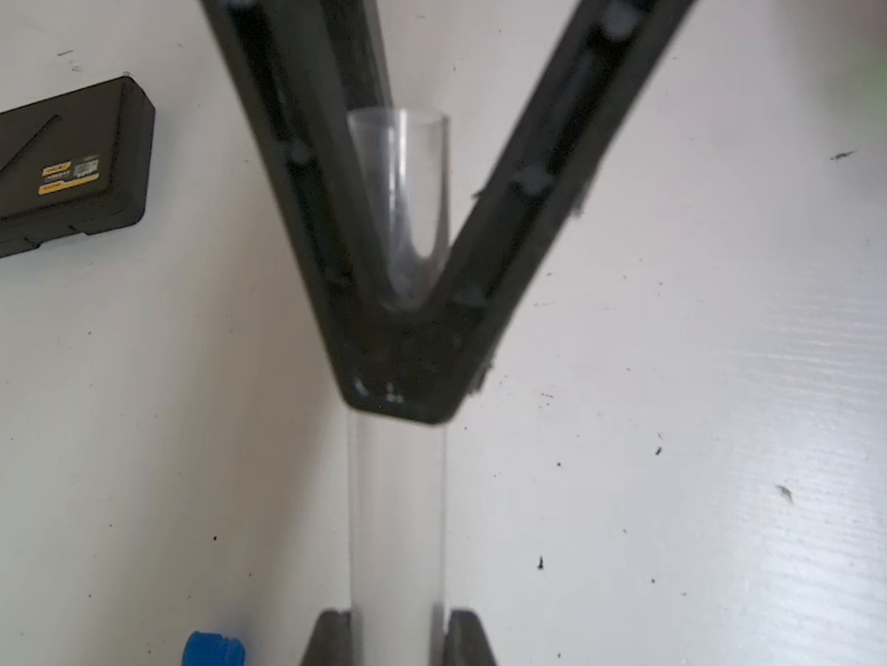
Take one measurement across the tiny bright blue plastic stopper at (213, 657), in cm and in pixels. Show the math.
Physical size ≈ 2.4 cm
Opposite edges: (182, 657), (246, 657)
Size in pixels = 246 - 182 = 64 px
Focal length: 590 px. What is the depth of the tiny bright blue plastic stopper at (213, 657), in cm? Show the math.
Depth = focal length · physical size / size in pixels = 590 · 2.4 / 64 = 22.1 cm
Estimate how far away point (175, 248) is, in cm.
32.2
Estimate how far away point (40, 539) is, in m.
0.27
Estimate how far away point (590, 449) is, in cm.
23.1
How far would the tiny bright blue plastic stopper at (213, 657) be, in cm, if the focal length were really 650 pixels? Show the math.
Depth = focal length · physical size / size in pixels = 650 · 2.4 / 64 = 24.4 cm
